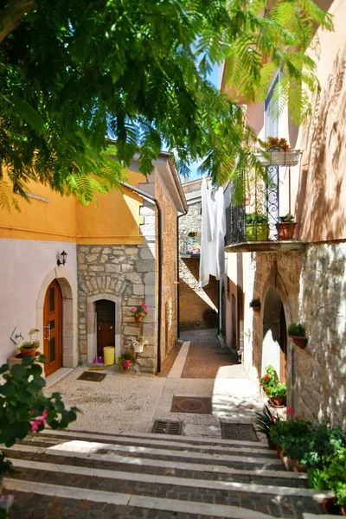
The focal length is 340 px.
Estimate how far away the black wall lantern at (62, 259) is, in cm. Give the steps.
Opposite edges: (62, 250), (60, 265)
True span ≈ 36.8 cm
Span in pixels = sqrt((62 - 60)^2 + (265 - 250)^2) = 15 px
Distance = focal length * true span / span in pixels = 340 * 36.8 / 15 = 834.1 cm
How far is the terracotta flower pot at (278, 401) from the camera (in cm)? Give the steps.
Opposite edges: (268, 402), (286, 400)
True span ≈ 30.9 cm
Span in pixels = sqrt((286 - 268)^2 + (402 - 400)^2) = 18 px
Distance = focal length * true span / span in pixels = 340 * 30.9 / 18 = 583.7 cm
